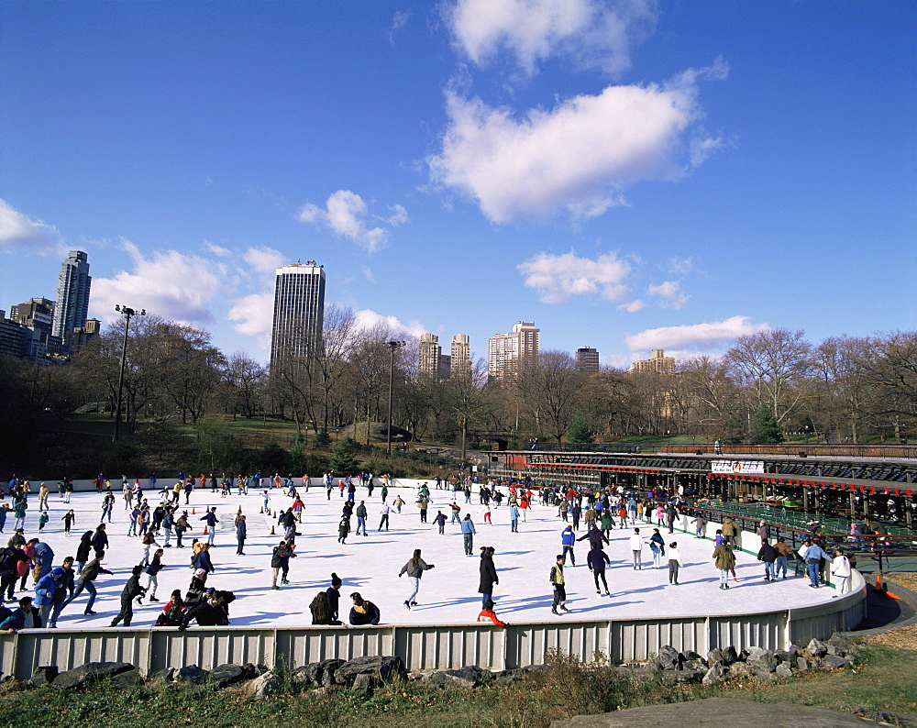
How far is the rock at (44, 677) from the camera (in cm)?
770.7
